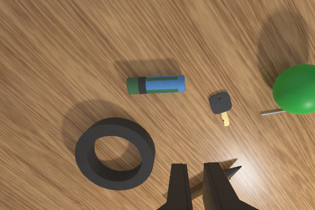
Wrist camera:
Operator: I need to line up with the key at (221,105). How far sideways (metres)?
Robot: 0.056 metres right.
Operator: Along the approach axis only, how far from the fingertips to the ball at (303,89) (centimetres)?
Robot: 10.3 centimetres.
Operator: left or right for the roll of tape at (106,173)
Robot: Left.
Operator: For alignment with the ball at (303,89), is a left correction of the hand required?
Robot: No.
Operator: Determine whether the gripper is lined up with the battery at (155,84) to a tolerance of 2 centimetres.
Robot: No.
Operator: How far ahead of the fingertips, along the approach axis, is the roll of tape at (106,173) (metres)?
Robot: 0.148 metres.
